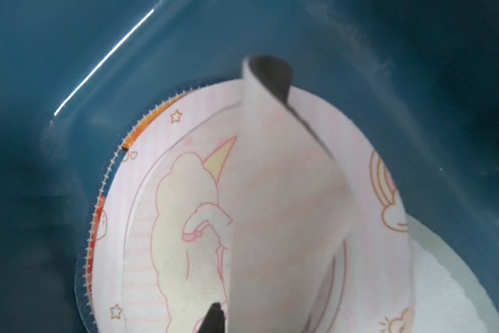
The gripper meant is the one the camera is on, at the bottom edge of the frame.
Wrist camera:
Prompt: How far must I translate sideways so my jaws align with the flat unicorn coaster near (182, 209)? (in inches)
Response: Roughly 1.5 inches left.

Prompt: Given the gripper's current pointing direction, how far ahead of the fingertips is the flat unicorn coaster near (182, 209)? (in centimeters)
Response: The flat unicorn coaster near (182, 209): 5.4 centimeters.

